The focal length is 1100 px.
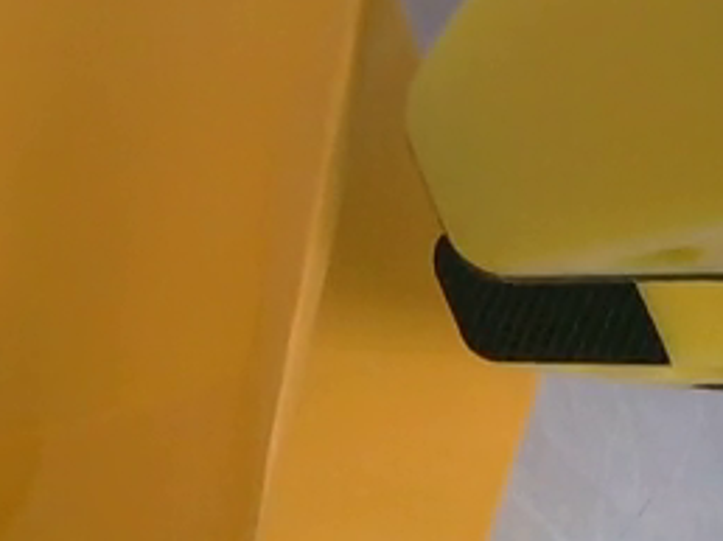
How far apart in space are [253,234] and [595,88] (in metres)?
0.077

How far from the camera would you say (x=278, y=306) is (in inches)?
5.53

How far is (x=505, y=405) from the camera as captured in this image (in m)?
0.161

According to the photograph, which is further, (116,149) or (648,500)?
(648,500)

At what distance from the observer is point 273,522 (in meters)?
0.130

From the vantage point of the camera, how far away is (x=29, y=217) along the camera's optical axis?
12.3cm

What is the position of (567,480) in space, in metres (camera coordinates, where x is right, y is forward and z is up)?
(0.029, 0.164, -0.030)

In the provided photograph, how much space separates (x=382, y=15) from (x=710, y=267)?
0.107m

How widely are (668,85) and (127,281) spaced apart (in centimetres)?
7.8

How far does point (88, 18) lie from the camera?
5.42 inches

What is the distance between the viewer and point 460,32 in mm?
80

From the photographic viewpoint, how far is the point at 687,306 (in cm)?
12.7

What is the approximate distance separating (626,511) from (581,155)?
0.358 ft

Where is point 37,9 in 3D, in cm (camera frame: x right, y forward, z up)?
(-4.1, 13.3, 3.3)

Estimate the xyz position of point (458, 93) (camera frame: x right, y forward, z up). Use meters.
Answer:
(0.007, 0.081, 0.013)

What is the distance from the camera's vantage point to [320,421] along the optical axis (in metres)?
0.140

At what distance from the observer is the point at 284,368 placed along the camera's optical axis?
0.447ft
